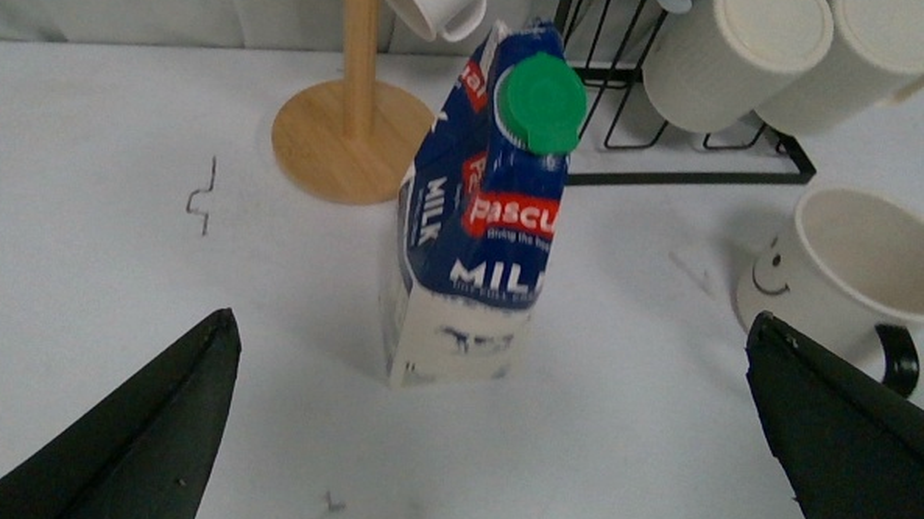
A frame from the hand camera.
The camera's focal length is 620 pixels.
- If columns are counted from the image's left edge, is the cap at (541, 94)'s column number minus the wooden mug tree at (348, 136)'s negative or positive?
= positive
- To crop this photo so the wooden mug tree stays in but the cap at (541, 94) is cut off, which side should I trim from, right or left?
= right
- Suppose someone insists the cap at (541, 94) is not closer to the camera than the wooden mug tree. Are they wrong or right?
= wrong
